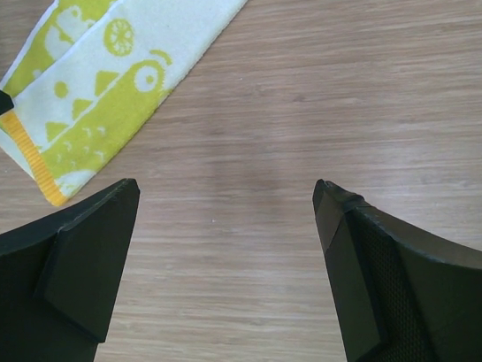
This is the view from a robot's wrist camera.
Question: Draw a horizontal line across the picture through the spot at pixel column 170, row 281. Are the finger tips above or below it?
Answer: Above.

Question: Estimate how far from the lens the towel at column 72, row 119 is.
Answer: 0.314 m.

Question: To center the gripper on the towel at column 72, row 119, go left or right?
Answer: Left.

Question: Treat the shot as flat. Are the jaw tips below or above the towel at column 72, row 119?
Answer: Below.

